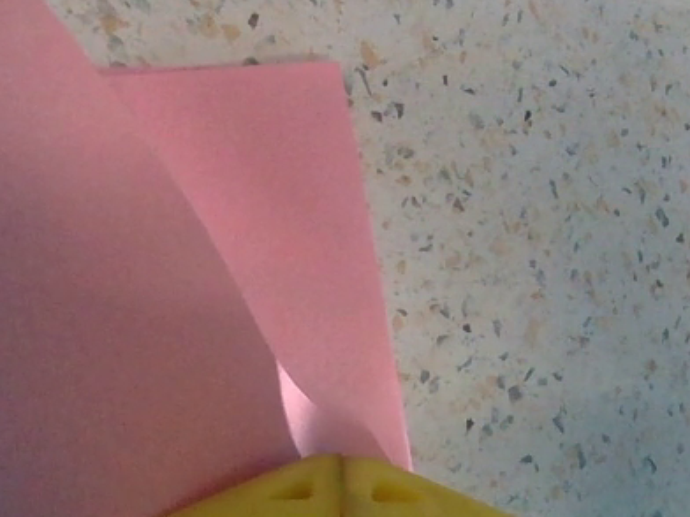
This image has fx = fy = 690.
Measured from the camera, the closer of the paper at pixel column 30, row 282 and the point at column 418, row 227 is the paper at pixel column 30, row 282.
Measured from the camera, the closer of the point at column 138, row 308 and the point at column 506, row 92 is the point at column 138, row 308.
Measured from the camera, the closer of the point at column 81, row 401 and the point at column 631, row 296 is the point at column 81, row 401.
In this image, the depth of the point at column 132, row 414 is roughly 7.7 centimeters.
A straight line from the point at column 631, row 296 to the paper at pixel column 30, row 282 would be 11.5 centimeters long.
